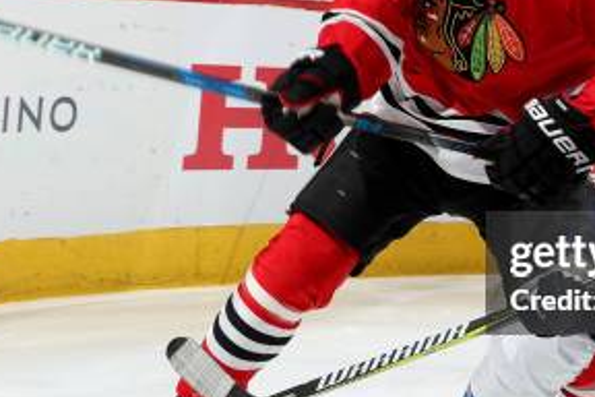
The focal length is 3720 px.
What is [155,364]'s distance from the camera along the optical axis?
8.63m

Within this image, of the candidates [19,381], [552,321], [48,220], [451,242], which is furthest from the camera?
[451,242]

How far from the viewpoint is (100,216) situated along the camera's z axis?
32.4ft

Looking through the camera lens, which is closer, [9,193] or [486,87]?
[486,87]

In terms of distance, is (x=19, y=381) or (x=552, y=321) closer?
(x=552, y=321)

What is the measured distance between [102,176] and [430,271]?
1.89 m

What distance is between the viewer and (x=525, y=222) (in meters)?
6.67

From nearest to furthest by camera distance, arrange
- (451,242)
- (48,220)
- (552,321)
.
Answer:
(552,321)
(48,220)
(451,242)

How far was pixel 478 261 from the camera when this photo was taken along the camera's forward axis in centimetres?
1162

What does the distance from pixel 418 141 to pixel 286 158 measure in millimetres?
4092

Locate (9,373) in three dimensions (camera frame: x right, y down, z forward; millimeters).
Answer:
(-640, 388, 8280)

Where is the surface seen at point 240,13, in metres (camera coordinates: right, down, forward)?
(-0.16, -0.51, 10.33)

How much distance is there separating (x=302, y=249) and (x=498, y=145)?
15.2 inches

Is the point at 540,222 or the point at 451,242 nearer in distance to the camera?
the point at 540,222

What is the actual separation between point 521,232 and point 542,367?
3.03ft

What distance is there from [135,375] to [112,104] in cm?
151

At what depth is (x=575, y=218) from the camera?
258 inches

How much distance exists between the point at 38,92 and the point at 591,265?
3.63 m

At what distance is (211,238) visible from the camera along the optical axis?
409 inches

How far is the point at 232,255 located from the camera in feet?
34.4

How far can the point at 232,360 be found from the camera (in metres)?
6.62

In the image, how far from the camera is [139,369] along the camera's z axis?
8.55 meters

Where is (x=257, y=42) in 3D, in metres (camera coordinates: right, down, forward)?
(-0.11, -0.44, 10.43)
